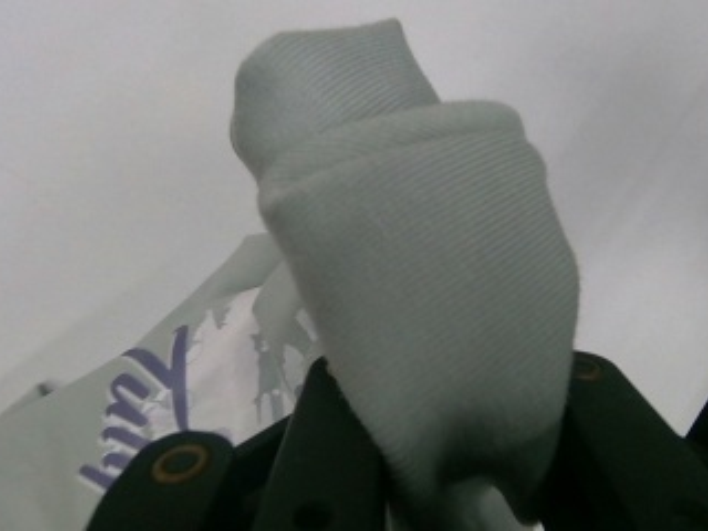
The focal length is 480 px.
1. I want to know how far the point at (x=377, y=324) is from the camera.
Around 0.064 metres
2. Say the depth of the point at (x=421, y=200).
Around 0.062 metres
3. What's the z-distance of the point at (x=23, y=113) from the camera?
Around 0.255 metres
4. which is nearer, the point at (x=118, y=202) or the point at (x=408, y=381)
The point at (x=408, y=381)
5. Which is closer to the camera if you compare the point at (x=390, y=408) and the point at (x=616, y=133)?
The point at (x=390, y=408)
6. Q: distance between the point at (x=390, y=408) and the point at (x=118, y=202)?
Around 0.232 metres
